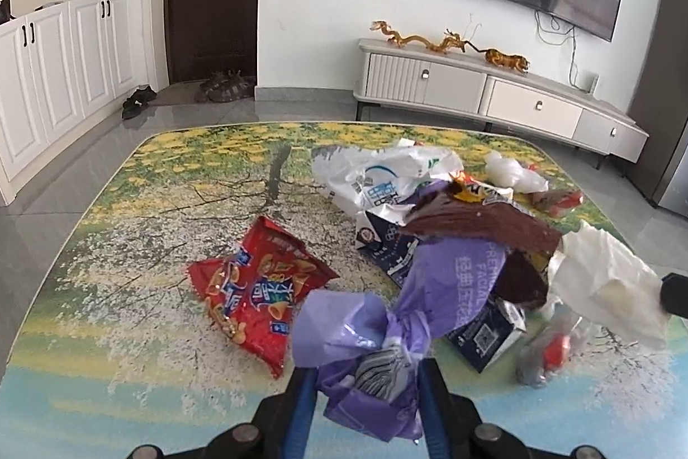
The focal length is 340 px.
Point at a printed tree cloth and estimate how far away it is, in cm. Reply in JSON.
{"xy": [92, 248], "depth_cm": 23.0}
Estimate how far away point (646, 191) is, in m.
1.59
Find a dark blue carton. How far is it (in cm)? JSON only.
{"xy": [487, 337], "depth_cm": 18.6}
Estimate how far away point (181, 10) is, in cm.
172.0
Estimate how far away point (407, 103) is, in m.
1.54
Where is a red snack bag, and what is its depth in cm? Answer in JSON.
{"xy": [255, 292], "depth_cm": 18.4}
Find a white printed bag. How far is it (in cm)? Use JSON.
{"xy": [384, 175], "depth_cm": 24.2}
